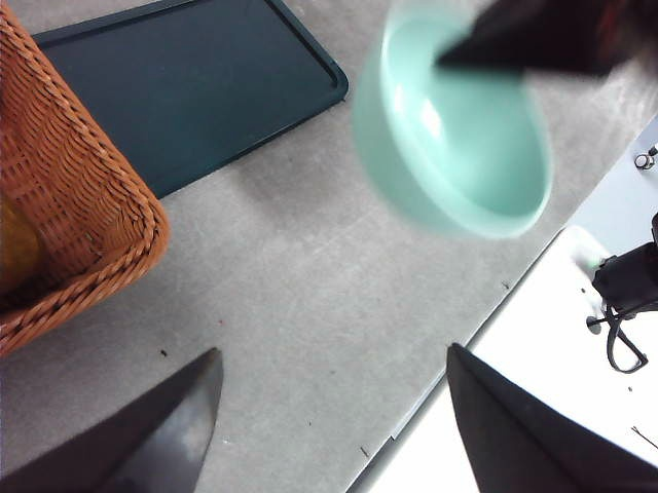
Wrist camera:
Query: If a crop mistakenly cut the part of the basket seen at x=72, y=195 out of the photo, which half was kept, right or left?
Result: Right.
Query: In a list sorted by increasing x-coordinate, would an object exactly at the image centre come before or after the plate seen at x=185, y=83?
Result: After.
Query: If a hand at the photo's centre reaches for the bowl seen at x=462, y=134, does it go left or right?
Result: Right.
